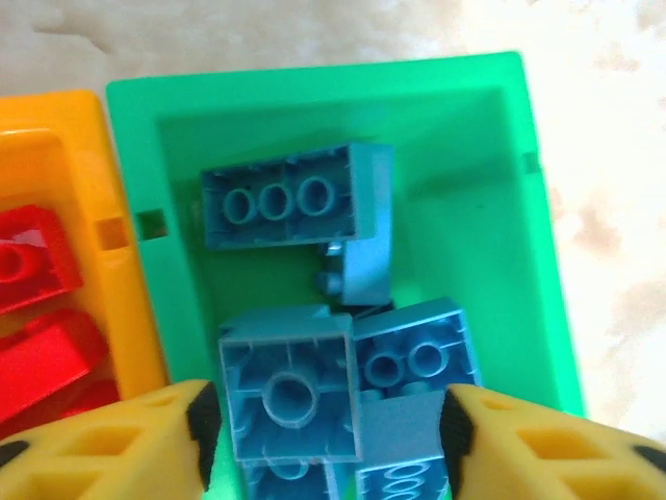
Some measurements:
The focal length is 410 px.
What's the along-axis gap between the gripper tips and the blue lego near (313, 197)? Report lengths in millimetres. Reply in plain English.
Measured along the approach axis, the fingertips are short of the blue lego near (313, 197) by 66 mm.
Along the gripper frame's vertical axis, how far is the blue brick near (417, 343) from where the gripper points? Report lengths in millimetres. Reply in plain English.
The TCP, moving up or down in the gripper frame to center on the blue brick near (417, 343), needs to go 20 mm down.
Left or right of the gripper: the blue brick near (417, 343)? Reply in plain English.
In the photo, the blue brick near (417, 343) is found to the right of the gripper.
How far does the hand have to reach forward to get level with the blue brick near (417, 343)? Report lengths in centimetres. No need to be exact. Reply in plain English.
Measured along the approach axis, the fingertips are short of the blue brick near (417, 343) by 5 cm.
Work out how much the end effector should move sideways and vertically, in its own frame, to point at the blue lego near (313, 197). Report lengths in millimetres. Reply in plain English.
The in-plane displacement from the gripper axis to the blue lego near (313, 197) amounts to 6 mm left and 27 mm up.
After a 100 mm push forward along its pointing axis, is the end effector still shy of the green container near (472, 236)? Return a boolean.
False
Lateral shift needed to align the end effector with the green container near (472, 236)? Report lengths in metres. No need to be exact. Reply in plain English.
The left/right gap between the gripper fingers and the green container near (472, 236) measures 0.05 m right.
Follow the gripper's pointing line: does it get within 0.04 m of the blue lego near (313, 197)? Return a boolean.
True
